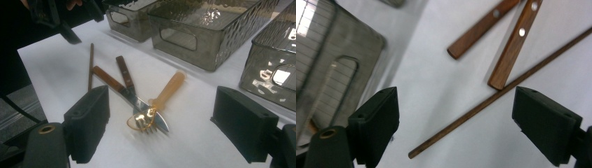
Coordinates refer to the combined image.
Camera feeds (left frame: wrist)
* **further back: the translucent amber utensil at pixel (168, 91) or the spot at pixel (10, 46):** spot at pixel (10, 46)
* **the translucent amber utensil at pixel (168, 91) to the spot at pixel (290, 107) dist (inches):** 6.1
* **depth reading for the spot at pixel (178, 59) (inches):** 11.9
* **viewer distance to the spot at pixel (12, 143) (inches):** 14.6
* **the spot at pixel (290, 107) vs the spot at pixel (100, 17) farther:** spot at pixel (100, 17)
